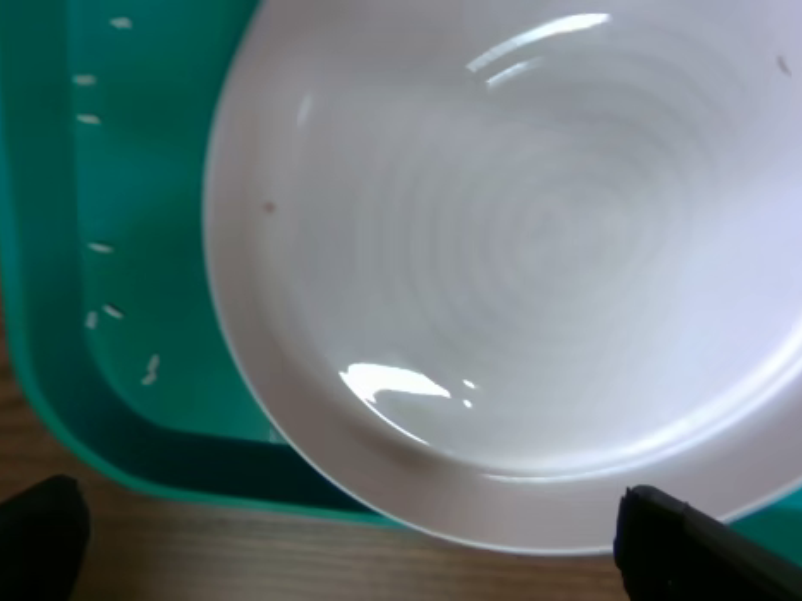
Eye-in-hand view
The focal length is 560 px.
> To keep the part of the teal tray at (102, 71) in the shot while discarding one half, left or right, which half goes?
Right.
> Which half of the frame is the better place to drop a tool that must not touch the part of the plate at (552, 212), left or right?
Left.
